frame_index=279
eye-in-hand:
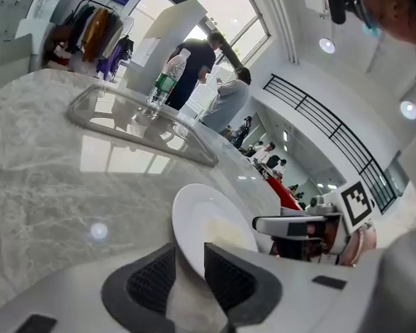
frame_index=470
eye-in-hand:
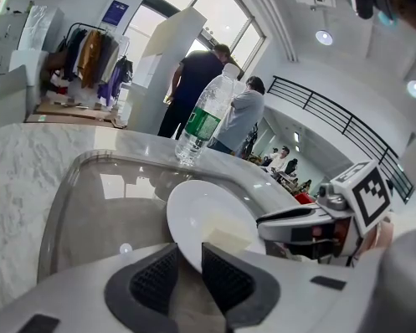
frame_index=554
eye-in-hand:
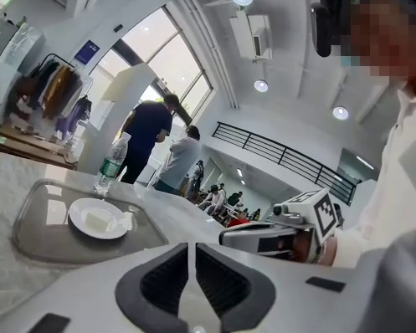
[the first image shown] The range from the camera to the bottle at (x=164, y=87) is 386 mm.
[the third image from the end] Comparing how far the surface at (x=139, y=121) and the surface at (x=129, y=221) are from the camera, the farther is the surface at (x=139, y=121).
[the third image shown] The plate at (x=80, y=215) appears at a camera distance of 187 mm.
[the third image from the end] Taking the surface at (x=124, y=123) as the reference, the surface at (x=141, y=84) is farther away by 1118 mm.
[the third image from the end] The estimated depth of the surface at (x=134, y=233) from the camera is 90 mm.
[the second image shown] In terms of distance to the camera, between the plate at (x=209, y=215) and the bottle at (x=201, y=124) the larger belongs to the bottle.
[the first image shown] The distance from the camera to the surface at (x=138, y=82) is 1279 mm.
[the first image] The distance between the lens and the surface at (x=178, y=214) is 127 mm.
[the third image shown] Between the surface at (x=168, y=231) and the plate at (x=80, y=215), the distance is 294 mm.
